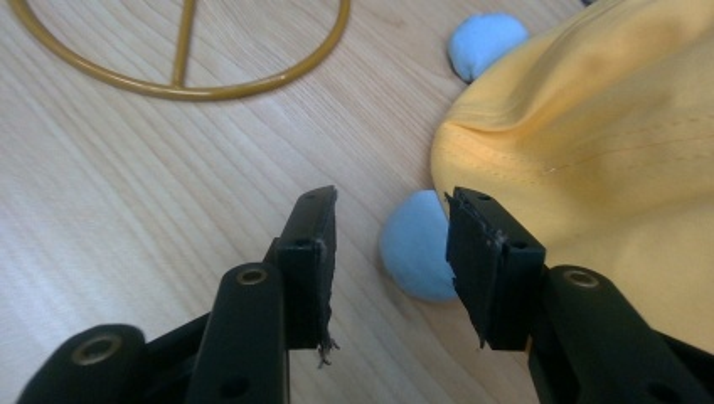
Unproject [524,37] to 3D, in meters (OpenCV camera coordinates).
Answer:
(0.091, -0.089, 0.197)

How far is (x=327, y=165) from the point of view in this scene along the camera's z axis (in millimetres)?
166

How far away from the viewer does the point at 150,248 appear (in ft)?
0.446

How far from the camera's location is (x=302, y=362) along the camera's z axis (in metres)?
0.134

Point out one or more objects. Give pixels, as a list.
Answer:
- yellow cloth (608, 142)

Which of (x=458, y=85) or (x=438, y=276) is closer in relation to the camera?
(x=438, y=276)

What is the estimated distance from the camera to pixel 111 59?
0.159 m

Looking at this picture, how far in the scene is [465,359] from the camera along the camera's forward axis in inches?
5.89

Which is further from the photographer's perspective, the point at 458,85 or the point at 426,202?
the point at 458,85

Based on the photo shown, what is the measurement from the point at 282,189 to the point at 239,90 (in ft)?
0.167

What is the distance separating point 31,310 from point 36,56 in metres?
0.105

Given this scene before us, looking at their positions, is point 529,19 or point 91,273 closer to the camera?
point 91,273

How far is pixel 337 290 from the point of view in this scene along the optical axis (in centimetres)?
14.7

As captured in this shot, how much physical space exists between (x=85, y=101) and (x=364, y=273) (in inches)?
5.34

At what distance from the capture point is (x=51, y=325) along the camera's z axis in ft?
0.394

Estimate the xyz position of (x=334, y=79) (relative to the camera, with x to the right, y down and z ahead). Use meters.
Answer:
(-0.011, -0.061, 0.184)

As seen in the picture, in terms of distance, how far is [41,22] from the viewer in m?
0.157

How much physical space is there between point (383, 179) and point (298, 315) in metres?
0.103
